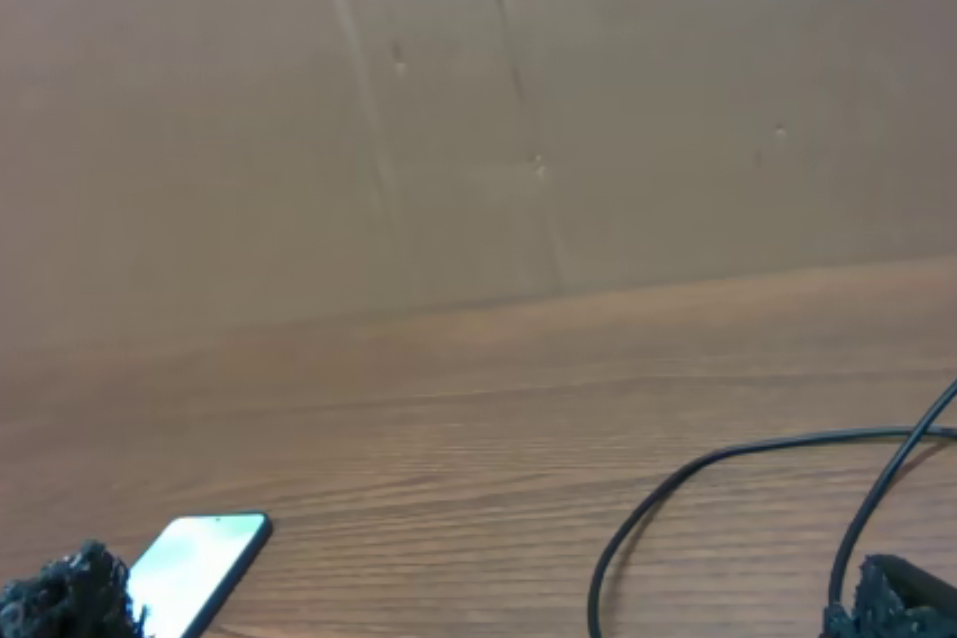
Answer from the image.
<question>In which lateral direction, left or right, does the phone at column 185, row 573 sit relative to the gripper?</question>
<answer>From what I can see, left.</answer>
<question>Distance the end effector must still advance to draw level with the phone at column 185, row 573?</question>
<answer>The phone at column 185, row 573: 24.1 cm.</answer>
